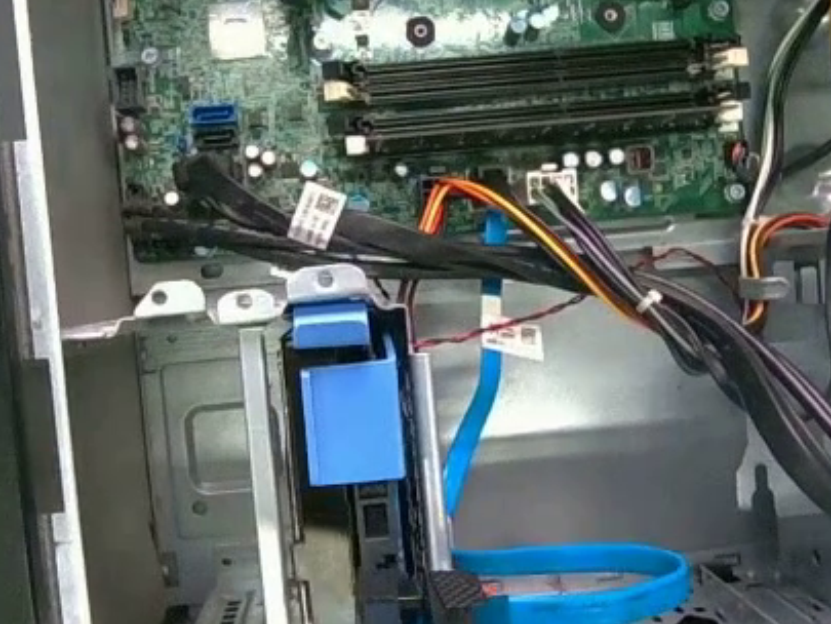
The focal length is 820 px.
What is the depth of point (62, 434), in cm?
16.6
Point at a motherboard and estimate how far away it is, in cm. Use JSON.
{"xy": [353, 1], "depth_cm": 31.5}
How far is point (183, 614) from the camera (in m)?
0.320
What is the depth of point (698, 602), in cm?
31.2
